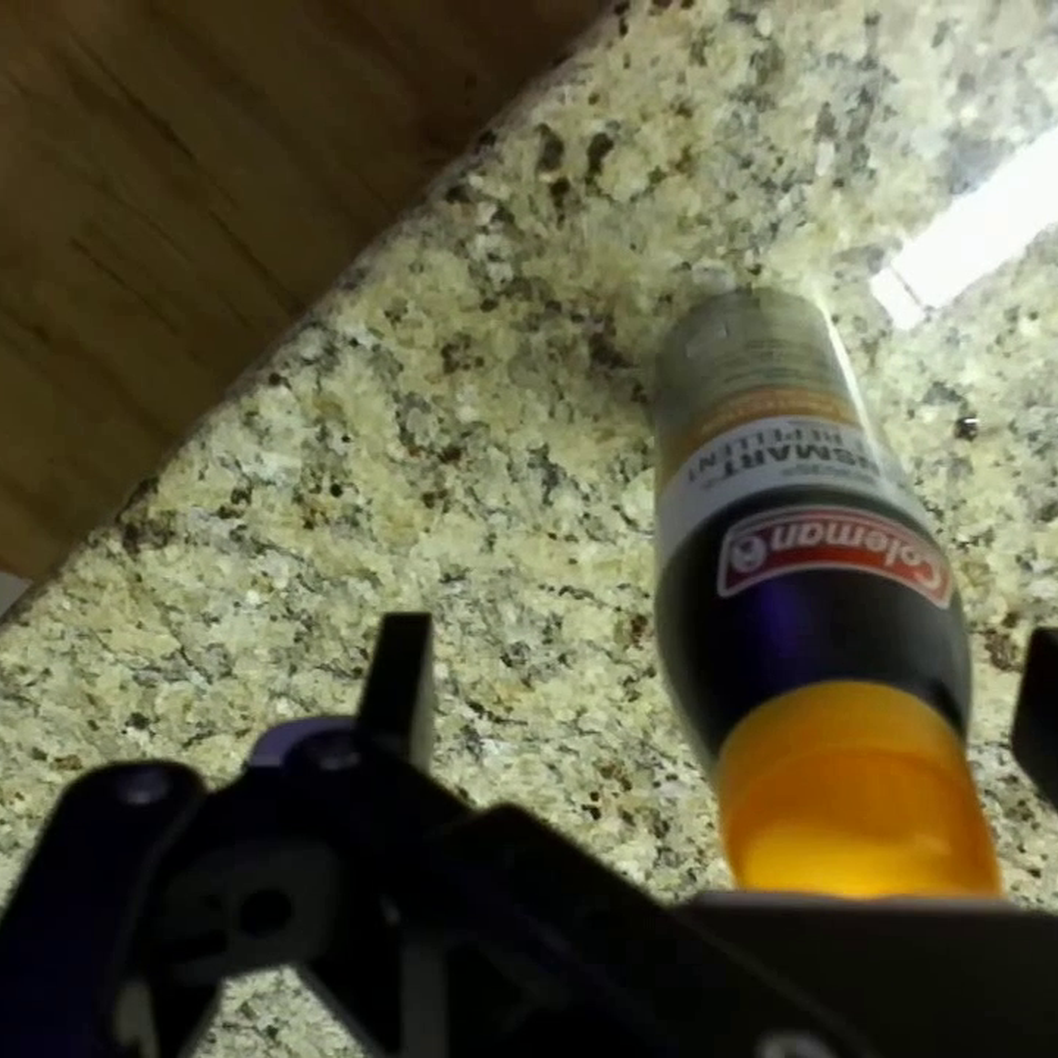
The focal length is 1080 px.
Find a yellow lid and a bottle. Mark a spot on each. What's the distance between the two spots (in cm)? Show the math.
Yellow lid: pixel (854, 820), depth ≈ 13.3 cm
Bottle: pixel (808, 607), depth ≈ 16.4 cm
Difference across the image ≈ 2.4 cm
Depth difference = 16.4 - 13.3 = 3.1 cm
Total distance = √(difference across the image² + depth difference²) = √(2.4² + 3.1²) = 3.9 cm
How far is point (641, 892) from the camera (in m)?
0.088
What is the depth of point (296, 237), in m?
1.180
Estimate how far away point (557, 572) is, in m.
0.340
